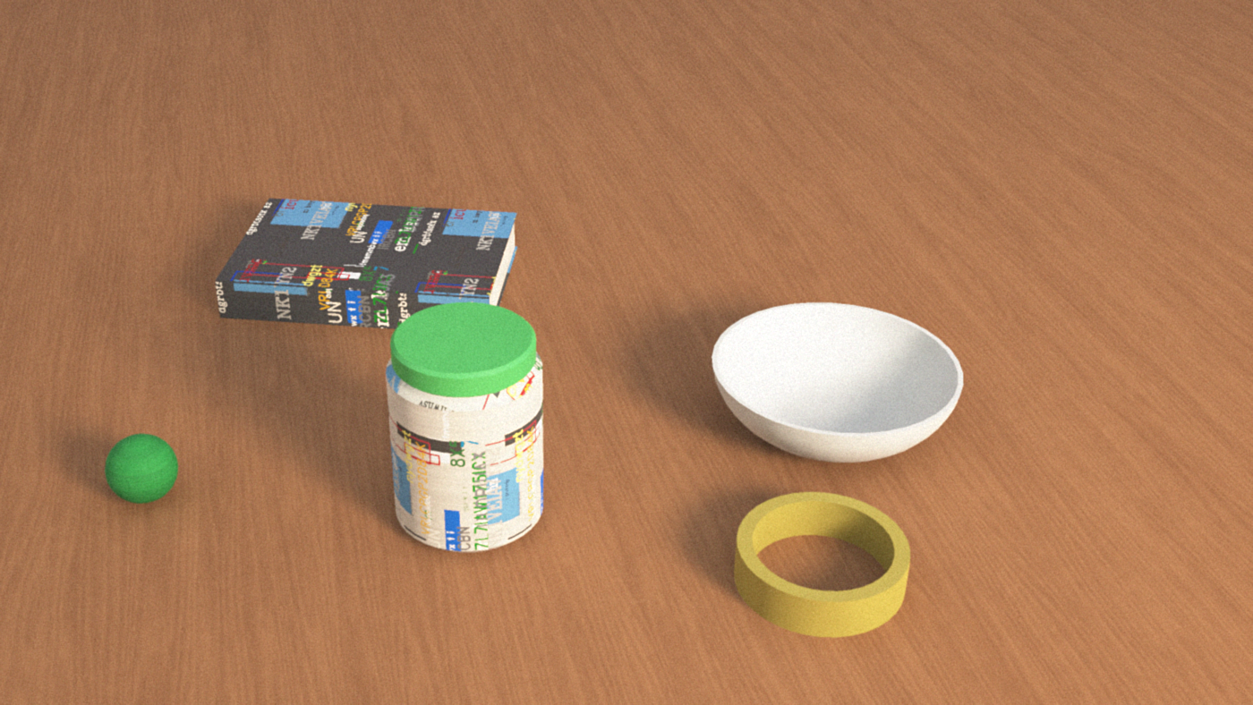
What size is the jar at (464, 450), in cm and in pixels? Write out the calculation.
Physical span: about 13.6 cm
Edges: (462, 302), (466, 552)
Span in pixels = sqrt((466 - 462)^2 + (552 - 302)^2) = 250 px
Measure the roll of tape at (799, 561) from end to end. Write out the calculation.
Physical span: about 9.0 cm
Edges: (735, 553), (907, 576)
Span in pixels = sqrt((907 - 735)^2 + (576 - 553)^2) = 174 px
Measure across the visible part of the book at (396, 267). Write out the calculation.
Physical span: about 19.5 cm
Edges: (230, 257), (508, 274)
Span in pixels = sqrt((508 - 230)^2 + (274 - 257)^2) = 279 px
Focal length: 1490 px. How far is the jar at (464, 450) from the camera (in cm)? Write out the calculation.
Distance = focal length * physical span / span in pixels = 1490 * 13.6 / 250 = 81.1 cm
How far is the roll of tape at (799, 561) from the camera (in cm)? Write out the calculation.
Distance = focal length * physical span / span in pixels = 1490 * 9.0 / 174 = 77.1 cm
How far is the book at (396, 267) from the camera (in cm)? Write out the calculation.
Distance = focal length * physical span / span in pixels = 1490 * 19.5 / 279 = 104.1 cm
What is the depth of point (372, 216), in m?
1.105
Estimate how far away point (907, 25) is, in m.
1.581
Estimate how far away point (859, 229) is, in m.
1.172
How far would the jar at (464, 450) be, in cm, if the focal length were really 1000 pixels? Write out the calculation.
Distance = focal length * physical span / span in pixels = 1000 * 13.6 / 250 = 54.4 cm
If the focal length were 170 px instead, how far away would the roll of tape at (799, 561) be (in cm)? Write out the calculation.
Distance = focal length * physical span / span in pixels = 170 * 9.0 / 174 = 8.8 cm
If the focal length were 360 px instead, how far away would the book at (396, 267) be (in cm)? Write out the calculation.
Distance = focal length * physical span / span in pixels = 360 * 19.5 / 279 = 25.2 cm
